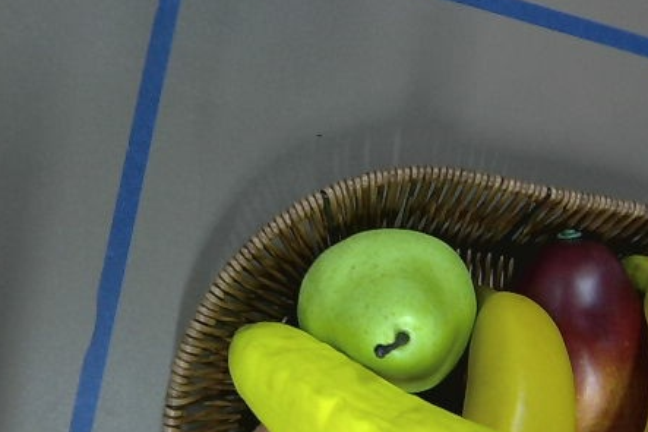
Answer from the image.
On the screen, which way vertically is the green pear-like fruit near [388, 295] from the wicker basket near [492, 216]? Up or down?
Down
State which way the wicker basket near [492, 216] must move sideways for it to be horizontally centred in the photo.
Left
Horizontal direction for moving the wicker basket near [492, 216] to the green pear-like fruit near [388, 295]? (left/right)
Left
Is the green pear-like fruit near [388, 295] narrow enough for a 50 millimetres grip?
Nope
